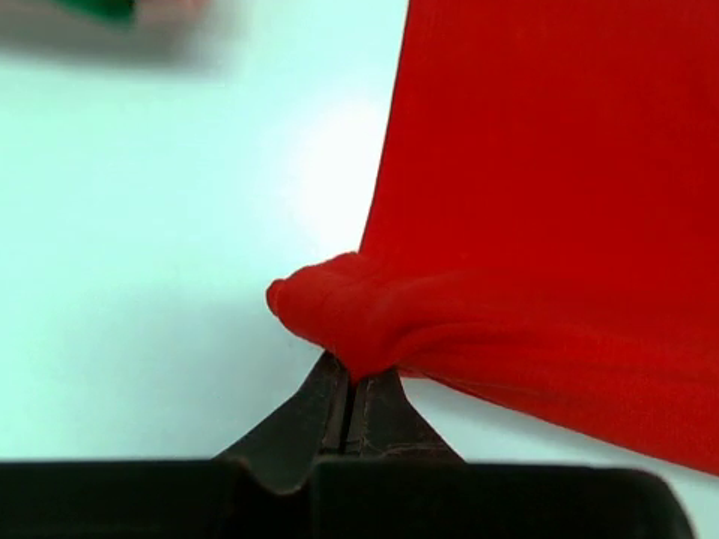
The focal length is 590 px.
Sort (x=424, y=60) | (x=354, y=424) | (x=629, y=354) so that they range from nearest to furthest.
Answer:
(x=354, y=424), (x=629, y=354), (x=424, y=60)

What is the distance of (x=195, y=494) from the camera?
0.117ft

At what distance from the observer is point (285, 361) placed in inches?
10.94

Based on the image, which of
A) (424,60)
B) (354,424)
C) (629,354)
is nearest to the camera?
(354,424)

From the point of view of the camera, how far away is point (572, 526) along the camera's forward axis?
0.102 feet

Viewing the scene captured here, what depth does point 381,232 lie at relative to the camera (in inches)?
10.54

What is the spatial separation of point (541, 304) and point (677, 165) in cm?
9.0

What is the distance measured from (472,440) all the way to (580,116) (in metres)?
0.153

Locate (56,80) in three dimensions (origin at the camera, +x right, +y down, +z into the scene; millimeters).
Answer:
(-142, -88, 282)

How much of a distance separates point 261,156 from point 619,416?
197mm

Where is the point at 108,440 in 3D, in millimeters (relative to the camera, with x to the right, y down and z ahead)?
(-119, 82, 280)

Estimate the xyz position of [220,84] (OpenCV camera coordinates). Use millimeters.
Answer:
(-65, -86, 281)

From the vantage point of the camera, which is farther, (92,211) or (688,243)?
(92,211)

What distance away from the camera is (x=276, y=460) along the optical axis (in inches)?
3.08

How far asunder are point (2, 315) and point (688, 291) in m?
0.313

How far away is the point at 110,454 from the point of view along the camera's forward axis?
280 millimetres

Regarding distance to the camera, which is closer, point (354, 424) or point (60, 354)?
point (354, 424)

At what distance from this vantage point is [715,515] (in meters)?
0.246

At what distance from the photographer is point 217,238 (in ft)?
0.916

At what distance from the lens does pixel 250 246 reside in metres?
0.279

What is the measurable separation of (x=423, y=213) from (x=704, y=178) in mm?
125

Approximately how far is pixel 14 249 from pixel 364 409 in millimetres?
247

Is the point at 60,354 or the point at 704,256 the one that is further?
the point at 60,354
